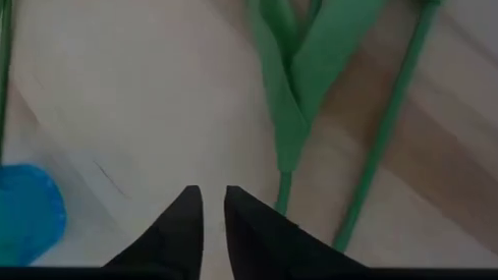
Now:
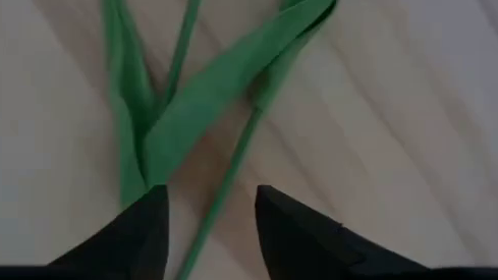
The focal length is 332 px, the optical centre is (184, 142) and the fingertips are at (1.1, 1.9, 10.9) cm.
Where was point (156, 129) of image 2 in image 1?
[305, 46]
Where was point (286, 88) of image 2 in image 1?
out of view
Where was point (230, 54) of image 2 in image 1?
out of view
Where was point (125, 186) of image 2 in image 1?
[278, 119]
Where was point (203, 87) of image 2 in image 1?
out of view
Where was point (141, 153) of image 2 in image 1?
[291, 76]
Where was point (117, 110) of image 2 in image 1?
[262, 41]
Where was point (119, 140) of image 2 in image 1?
[267, 71]
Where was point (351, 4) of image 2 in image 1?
out of view
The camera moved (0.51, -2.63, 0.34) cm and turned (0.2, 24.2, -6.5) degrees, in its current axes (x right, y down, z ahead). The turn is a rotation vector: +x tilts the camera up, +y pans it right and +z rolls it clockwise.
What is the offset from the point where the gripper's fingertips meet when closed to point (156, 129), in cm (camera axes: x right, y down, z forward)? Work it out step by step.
In image 1: (305, 46)
Lens distortion: small
With the camera's turn undone = (305, 46) rotated by (-0.2, -24.2, 6.5) degrees = (169, 59)
Disparity in y = 59 - 129 = -70 px
Pixels from centre = 59 - 142 = -83 px
Depth = (focal length * move down - pixels from centre * move ahead) / disparity = (332 * (-2.63) - (-83) * 0.34) / (-70) = (-873.16 - (-28.22)) / (-70) = -844.94 / (-70) = 12.1 cm
Right of the camera = (x - centre x) * depth / focal length = (156 - 184) * 12.1 / 332 = -1.0 cm
Down from the camera = (y - centre y) * depth / focal length = (129 - 142) * 12.1 / 332 = -0.5 cm
From the fingertips = (right, down, depth) - fingertips = (-1.0, -0.5, 12.1) - (1.1, 1.9, 10.9) = (-2.1, -2.4, 1.2) cm
Between the fingers? no
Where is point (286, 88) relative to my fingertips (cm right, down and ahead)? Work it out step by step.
In image 1: out of view, so can't triangulate
Depth by eye ~ 13.5 cm
Right of the camera = (x - centre x) * depth / focal length = (286 - 184) * 13.5 / 332 = 4.1 cm
Down from the camera = (y - centre y) * depth / focal length = (88 - 142) * 13.5 / 332 = -2.2 cm
From the fingertips = (right, down, depth) - fingertips = (4.1, -2.2, 13.5) - (1.1, 1.9, 10.9) = (3.0, -4.1, 2.6) cm
Between the fingers? no
